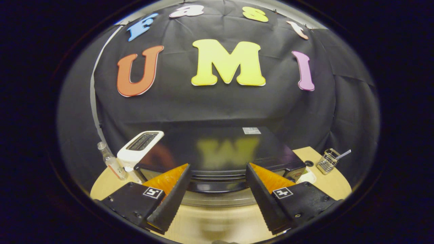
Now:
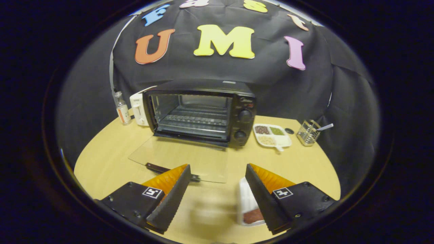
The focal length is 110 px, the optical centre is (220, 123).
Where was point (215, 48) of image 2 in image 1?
[219, 74]
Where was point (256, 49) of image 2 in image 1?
[266, 72]
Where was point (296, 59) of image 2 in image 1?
[306, 79]
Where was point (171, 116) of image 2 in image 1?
hidden
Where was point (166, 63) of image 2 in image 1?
[156, 97]
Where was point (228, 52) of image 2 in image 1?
[235, 79]
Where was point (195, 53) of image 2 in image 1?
[193, 81]
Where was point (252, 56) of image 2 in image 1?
[263, 82]
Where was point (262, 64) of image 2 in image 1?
[275, 92]
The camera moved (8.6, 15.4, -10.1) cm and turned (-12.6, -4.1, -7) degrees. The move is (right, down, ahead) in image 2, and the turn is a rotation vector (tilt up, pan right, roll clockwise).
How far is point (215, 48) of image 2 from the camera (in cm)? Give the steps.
Same point in image 1: (219, 74)
Lens distortion: too large to triangulate
Depth ≈ 48.4 cm
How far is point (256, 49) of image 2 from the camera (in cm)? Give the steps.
Same point in image 1: (266, 72)
Lens distortion: too large to triangulate
Depth ≈ 46.6 cm
